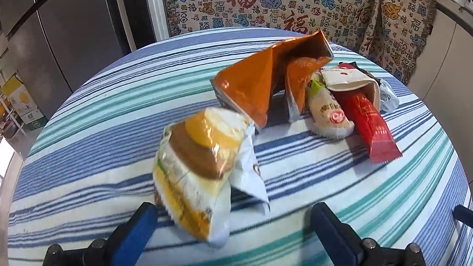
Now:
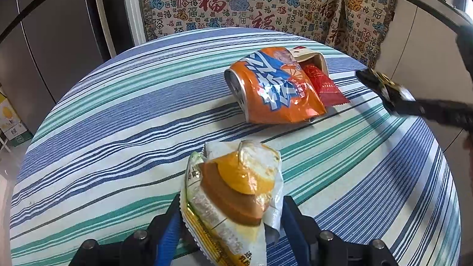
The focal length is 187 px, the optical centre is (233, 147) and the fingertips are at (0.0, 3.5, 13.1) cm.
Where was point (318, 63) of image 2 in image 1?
[368, 92]
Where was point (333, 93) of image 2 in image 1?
[386, 143]
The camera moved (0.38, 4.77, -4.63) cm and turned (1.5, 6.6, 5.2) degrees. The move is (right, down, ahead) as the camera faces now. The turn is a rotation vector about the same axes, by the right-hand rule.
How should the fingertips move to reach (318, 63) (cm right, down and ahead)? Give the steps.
Same point in image 1: (368, 92)
Lens distortion: too large to triangulate
Estimated depth ≈ 20.1 cm
Right of the camera ≈ 10.7 cm
Down from the camera ≈ -10.7 cm
From the fingertips = (right, down, depth) − fingertips = (10.7, -10.7, 20.1) − (0.0, 3.5, 13.1) = (10.7, -14.2, 7.0) cm
Between the fingers? no
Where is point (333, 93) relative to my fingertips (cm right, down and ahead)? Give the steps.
Same point in image 1: (386, 143)
Lens distortion: too large to triangulate
Estimated depth ≈ 17.9 cm
Right of the camera ≈ 11.1 cm
Down from the camera ≈ -6.0 cm
From the fingertips = (right, down, depth) − fingertips = (11.1, -6.0, 17.9) − (0.0, 3.5, 13.1) = (11.1, -9.5, 4.8) cm
Between the fingers? no
